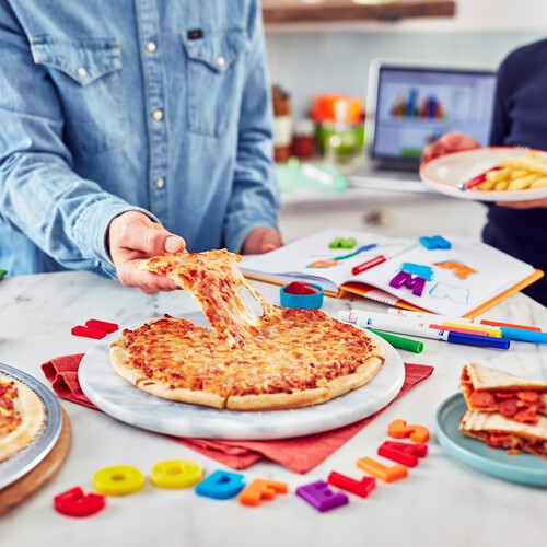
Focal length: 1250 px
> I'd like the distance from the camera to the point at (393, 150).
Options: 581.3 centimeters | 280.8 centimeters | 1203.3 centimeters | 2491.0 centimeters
280.8 centimeters
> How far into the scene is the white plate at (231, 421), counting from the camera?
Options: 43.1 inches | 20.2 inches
43.1 inches
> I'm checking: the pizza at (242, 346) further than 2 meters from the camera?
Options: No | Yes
No
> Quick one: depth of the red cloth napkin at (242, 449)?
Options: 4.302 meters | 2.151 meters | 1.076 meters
1.076 meters
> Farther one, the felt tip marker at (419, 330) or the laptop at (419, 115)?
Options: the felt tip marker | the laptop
the laptop
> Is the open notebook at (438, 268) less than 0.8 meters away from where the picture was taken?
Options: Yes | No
No
